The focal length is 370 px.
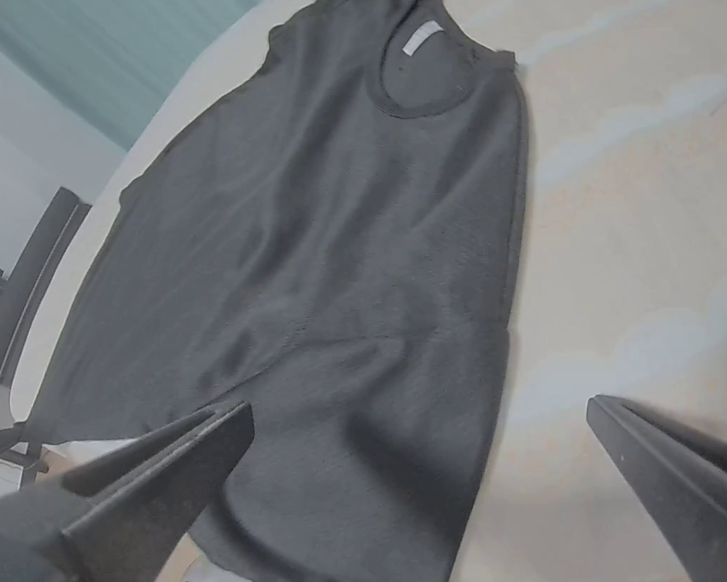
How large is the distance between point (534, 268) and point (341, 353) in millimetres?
76

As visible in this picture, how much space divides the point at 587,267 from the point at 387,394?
2.96 inches

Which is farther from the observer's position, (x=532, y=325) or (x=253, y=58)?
(x=253, y=58)

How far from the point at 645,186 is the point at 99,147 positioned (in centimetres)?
297.4

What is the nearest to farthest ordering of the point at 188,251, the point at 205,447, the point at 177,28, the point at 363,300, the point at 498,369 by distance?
the point at 205,447 → the point at 498,369 → the point at 363,300 → the point at 188,251 → the point at 177,28

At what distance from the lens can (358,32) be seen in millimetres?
275

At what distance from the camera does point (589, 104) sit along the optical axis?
0.118 m

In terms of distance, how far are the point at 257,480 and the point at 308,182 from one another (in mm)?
158

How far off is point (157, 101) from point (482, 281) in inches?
99.11

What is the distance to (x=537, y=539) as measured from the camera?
3.37 inches

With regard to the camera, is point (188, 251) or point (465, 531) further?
point (188, 251)

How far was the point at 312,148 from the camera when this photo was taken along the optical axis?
0.748ft

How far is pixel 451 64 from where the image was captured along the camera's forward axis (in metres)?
0.182

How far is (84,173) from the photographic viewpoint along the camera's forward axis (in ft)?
6.830

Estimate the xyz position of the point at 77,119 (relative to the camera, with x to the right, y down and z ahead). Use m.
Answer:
(-2.004, -1.055, 2.008)

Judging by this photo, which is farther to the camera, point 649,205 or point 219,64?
point 219,64

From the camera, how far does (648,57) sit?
0.106 meters

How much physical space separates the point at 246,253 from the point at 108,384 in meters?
0.188

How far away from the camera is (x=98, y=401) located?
0.932ft

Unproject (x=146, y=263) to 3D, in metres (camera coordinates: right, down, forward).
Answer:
(-0.213, -0.020, 0.338)

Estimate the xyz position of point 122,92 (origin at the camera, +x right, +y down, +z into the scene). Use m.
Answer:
(-1.543, -1.147, 1.867)

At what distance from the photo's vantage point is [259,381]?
162mm

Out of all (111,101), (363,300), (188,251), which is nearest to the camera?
(363,300)
